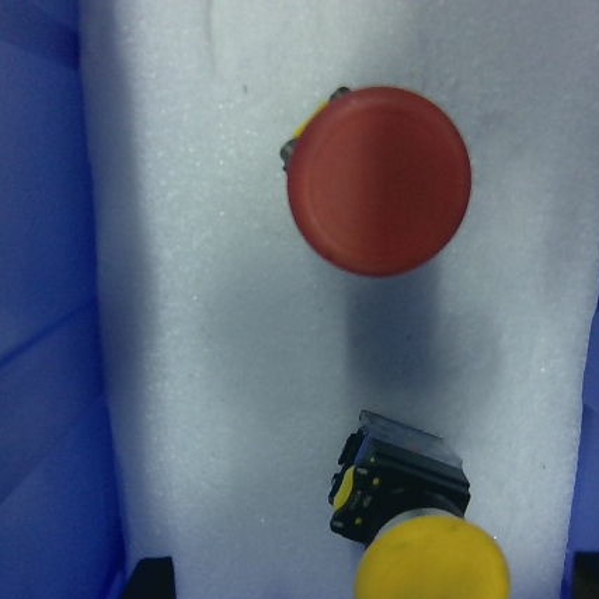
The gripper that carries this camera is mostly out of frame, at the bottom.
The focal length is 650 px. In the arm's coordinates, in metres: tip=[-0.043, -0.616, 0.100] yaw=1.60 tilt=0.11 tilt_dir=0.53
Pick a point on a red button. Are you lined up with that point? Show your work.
Red button: pixel (380, 180)
Where the gripper would land: (368, 572)
Error right in the picture ~ 0.003 m
Error up in the picture ~ 0.094 m
Picture right, in the arm's axes = (cos(yaw), sin(yaw)) = (cos(1.60), sin(1.60)) = (-0.029, 1.000)
Picture up, in the arm's axes = (-sin(yaw), cos(yaw)) = (-1.000, -0.029)
Move = error right * picture right + error up * picture up = 0.003 * (-0.029, 1.000) + 0.094 * (-1.000, -0.029) = (-0.094, 0.000) m
Target = tip + move = (-0.043, -0.616) + (-0.094, 0.000) = (-0.137, -0.616) m
Distance to move = sqrt((-0.094)**2 + 0.000**2) = 0.094 m
Lined up (within 0.02 m)? 0.094 >= 0.02, so no
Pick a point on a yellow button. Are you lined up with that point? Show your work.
Yellow button: pixel (431, 584)
Where the gripper would land: (368, 572)
Error right in the picture ~ 0.015 m
Error up in the picture ~ 0.000 m
Picture right, in the arm's axes = (cos(yaw), sin(yaw)) = (cos(1.60), sin(1.60)) = (-0.029, 1.000)
Picture up, in the arm's axes = (-sin(yaw), cos(yaw)) = (-1.000, -0.029)
Move = error right * picture right + error up * picture up = 0.015 * (-0.029, 1.000) + 0.000 * (-1.000, -0.029) = (0.000, 0.015) m
Target = tip + move = (-0.043, -0.616) + (0.000, 0.015) = (-0.043, -0.601) m
Distance to move = sqrt(0.000**2 + 0.015**2) = 0.015 m
Lined up (within 0.02 m)? 0.015 < 0.02, so yes
